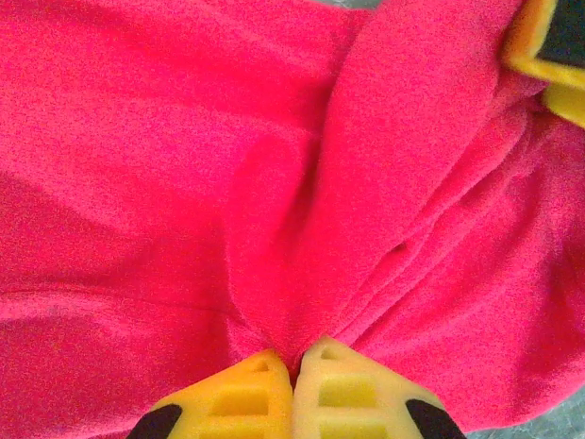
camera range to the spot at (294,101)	15 cm
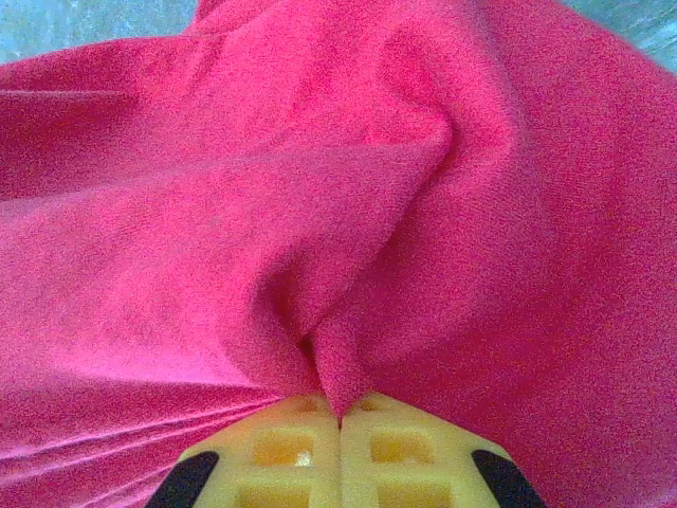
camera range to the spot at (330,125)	14 cm
